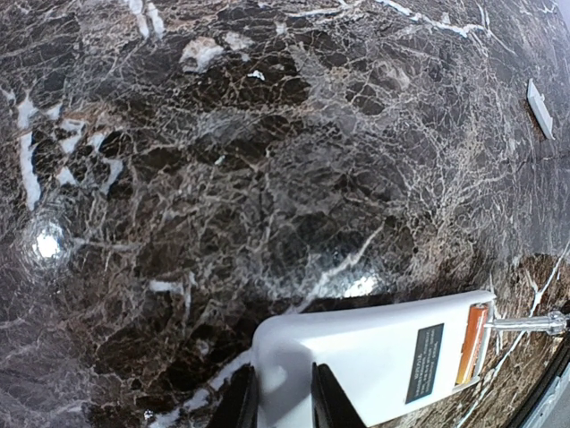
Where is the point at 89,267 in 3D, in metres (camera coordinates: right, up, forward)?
(-0.063, -0.017, 0.084)

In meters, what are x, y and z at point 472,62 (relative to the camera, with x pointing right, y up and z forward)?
(0.121, 0.097, 0.156)

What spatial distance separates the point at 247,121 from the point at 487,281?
0.164 metres

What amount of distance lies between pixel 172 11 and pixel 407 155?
116 mm

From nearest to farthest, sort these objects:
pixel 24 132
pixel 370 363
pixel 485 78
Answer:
1. pixel 24 132
2. pixel 370 363
3. pixel 485 78

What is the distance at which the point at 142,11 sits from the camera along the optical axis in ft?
0.291

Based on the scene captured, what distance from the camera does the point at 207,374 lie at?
0.098 metres

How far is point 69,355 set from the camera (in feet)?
0.262

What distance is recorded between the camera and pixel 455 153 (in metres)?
0.144

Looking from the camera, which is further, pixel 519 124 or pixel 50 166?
pixel 519 124

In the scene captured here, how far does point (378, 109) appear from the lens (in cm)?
12.5

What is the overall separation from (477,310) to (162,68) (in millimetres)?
168

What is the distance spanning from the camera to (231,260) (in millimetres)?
102

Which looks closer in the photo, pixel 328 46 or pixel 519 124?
pixel 328 46

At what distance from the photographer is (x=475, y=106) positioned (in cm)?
15.4

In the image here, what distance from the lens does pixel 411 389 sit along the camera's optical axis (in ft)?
0.362
